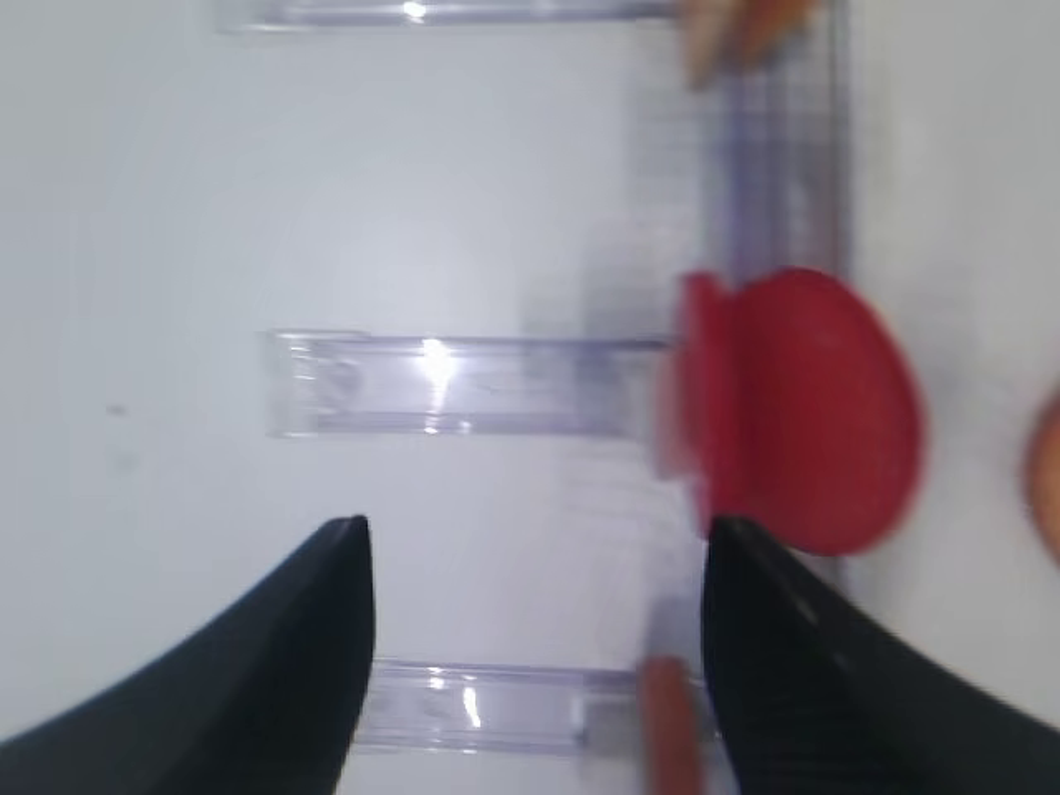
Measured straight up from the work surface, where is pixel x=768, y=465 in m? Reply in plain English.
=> Its height is 0.061 meters.
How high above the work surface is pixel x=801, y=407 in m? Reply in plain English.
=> Its height is 0.066 meters.
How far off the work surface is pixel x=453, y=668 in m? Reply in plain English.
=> Its height is 0.000 meters.
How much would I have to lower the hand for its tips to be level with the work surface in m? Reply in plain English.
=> The drop is 0.173 meters.
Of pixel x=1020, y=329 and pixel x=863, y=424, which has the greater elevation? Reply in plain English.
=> It's pixel x=863, y=424.
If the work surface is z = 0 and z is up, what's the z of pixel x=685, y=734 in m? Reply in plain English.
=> It's 0.067 meters up.
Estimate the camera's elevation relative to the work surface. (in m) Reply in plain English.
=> It's 0.288 meters up.
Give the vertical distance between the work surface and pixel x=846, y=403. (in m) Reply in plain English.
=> Its height is 0.071 meters.
